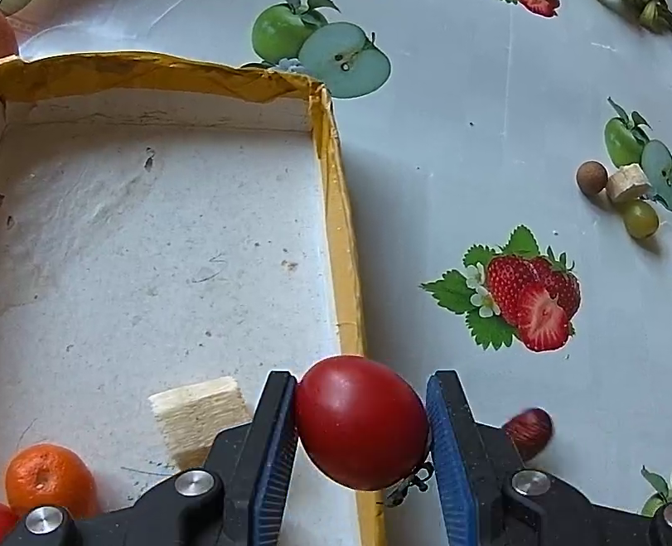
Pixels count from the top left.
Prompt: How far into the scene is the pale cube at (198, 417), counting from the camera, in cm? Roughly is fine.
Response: around 17 cm

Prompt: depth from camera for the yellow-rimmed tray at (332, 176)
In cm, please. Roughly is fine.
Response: around 23 cm

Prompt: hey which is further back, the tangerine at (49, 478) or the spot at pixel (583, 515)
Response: the tangerine at (49, 478)

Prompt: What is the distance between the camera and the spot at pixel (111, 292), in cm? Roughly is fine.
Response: around 21 cm

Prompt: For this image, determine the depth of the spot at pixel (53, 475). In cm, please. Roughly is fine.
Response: around 15 cm

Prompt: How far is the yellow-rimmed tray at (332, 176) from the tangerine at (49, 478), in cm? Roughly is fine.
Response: around 17 cm

